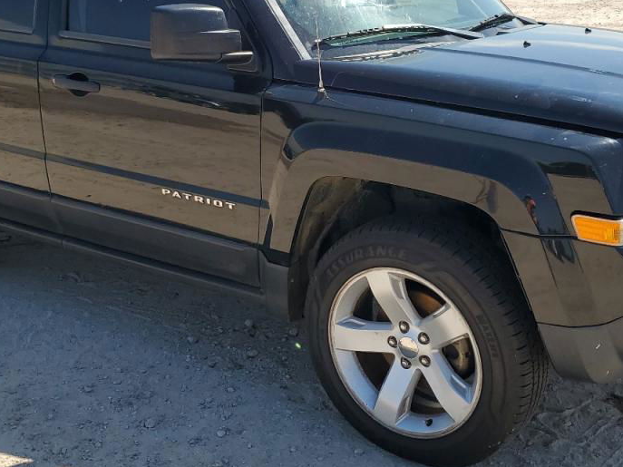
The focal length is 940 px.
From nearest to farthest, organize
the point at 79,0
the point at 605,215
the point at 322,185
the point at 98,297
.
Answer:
the point at 605,215 → the point at 322,185 → the point at 79,0 → the point at 98,297

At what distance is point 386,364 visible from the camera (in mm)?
3593

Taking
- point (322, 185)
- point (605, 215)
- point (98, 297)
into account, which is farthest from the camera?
point (98, 297)

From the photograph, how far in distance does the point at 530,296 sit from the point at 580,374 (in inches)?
11.7

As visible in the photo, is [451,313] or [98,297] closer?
[451,313]

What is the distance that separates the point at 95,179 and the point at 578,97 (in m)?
2.16

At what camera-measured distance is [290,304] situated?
3.68 meters

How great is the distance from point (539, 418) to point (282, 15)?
1.84m

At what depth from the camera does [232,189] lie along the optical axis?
366 cm

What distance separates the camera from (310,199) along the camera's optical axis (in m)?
3.45

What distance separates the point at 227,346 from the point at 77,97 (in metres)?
1.30

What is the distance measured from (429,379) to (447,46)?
1276mm

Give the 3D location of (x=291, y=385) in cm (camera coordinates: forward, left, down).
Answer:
(399, 8, 64)

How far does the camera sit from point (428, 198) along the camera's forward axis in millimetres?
3384

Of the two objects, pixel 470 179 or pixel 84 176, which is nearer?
pixel 470 179

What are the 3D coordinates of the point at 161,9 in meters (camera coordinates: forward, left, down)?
(3.30, 0.53, -0.79)

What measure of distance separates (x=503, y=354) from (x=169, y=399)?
1495 mm

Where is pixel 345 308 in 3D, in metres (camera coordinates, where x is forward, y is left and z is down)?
(3.45, -0.12, 0.27)

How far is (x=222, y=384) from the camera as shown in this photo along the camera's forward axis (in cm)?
400

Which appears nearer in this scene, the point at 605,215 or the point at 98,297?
the point at 605,215

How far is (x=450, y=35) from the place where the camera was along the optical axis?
150 inches

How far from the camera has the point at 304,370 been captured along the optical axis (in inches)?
162

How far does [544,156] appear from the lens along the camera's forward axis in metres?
2.85
